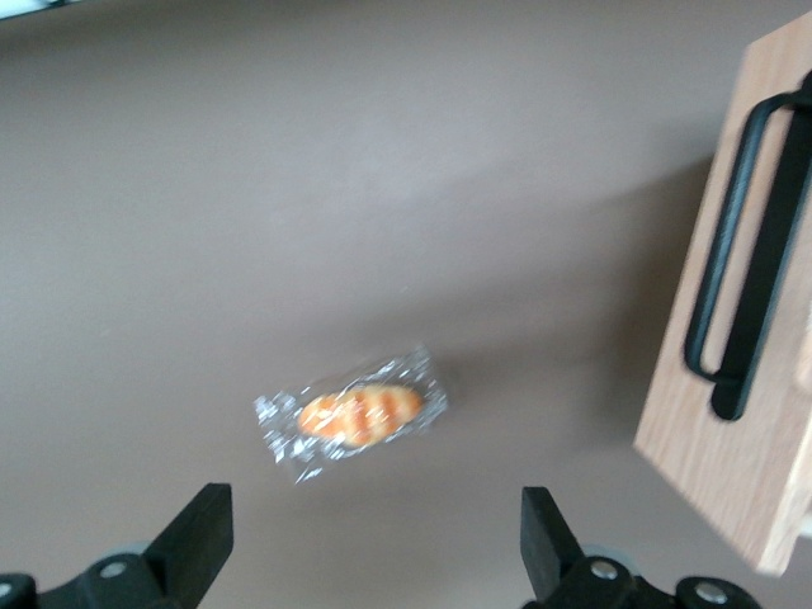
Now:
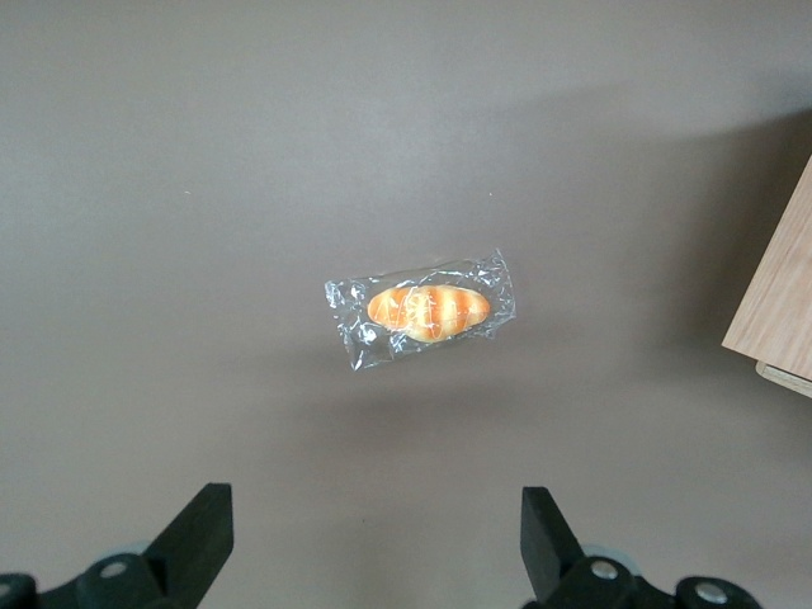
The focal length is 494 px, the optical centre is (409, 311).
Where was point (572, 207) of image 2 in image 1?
[489, 289]
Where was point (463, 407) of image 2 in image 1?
[412, 501]
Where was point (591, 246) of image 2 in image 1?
[515, 325]
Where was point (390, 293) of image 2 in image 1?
[318, 403]
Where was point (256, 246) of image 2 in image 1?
[181, 375]
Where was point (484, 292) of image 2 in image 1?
[413, 386]
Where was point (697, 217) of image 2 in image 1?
[618, 280]
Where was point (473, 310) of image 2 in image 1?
[402, 409]
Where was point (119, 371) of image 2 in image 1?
[68, 512]
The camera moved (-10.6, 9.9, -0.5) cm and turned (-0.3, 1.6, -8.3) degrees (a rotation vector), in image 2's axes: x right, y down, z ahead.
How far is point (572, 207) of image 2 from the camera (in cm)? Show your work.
Same point in image 1: (489, 289)
Lens distortion: small
Without the rotation = (489, 289) rotated by (0.3, -1.6, 8.3) degrees = (477, 297)
Disparity in x = 477 − 572 = -95 px
Pixels from centre = 477 − 409 = 68 px
Depth = (focal length × move right − pixels from centre × move ahead) ÷ disparity = (494 × (-10.6) − 68 × (-0.5)) ÷ (-95) = (-5236.4 − (-34)) ÷ (-95) = -5202.4 ÷ (-95) = 54.8 cm
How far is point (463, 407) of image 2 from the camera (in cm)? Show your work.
Same point in image 1: (412, 501)
Lens distortion: small
Without the rotation = (412, 501) rotated by (0.3, -1.6, 8.3) degrees = (371, 496)
Disparity in x = 371 − 463 = -92 px
Pixels from centre = 371 − 409 = -38 px
Depth = (focal length × move right − pixels from centre × move ahead) ÷ disparity = (494 × (-10.6) − (-38) × (-0.5)) ÷ (-92) = (-5236.4 − 19) ÷ (-92) = -5255.4 ÷ (-92) = 57.1 cm
